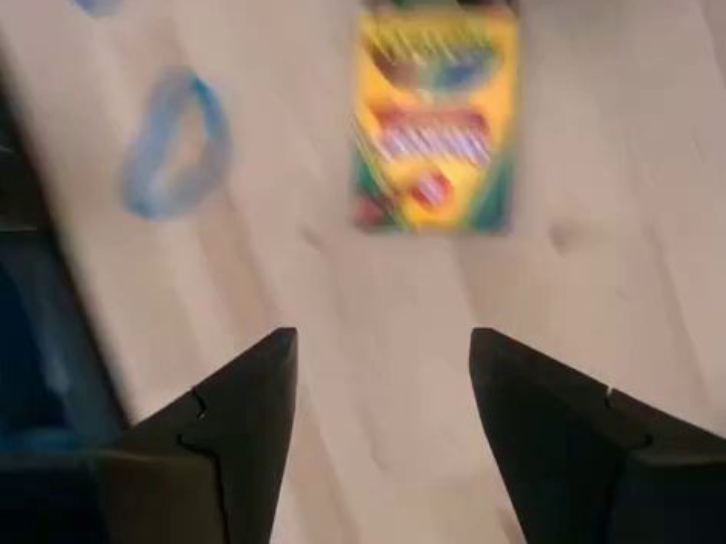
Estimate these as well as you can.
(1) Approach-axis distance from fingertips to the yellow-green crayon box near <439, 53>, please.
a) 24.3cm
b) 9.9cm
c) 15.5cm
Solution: c
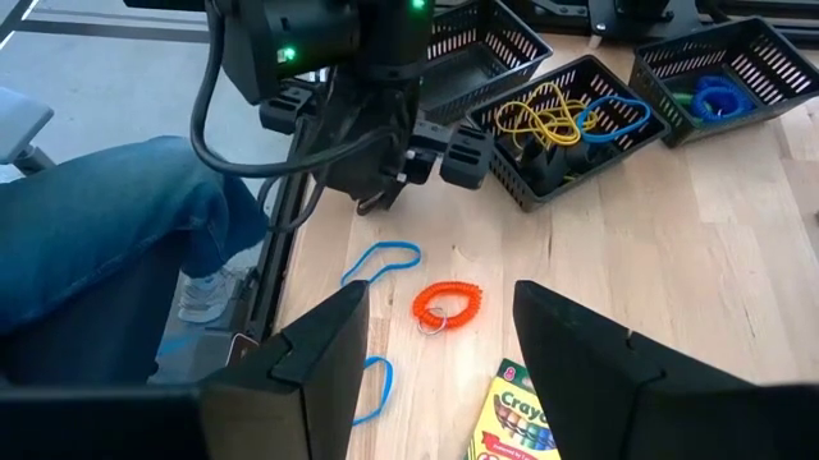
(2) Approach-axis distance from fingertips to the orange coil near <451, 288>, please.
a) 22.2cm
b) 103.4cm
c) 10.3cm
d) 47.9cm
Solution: a
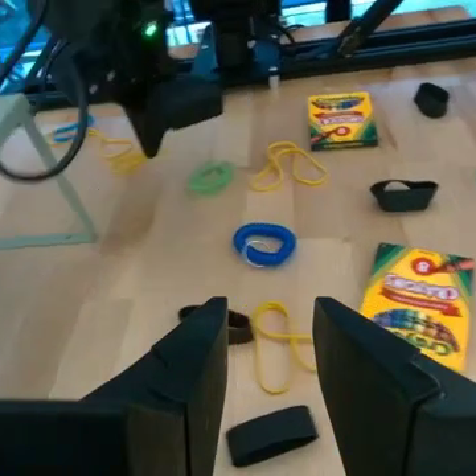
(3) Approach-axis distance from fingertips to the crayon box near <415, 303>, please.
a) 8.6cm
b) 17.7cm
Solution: b
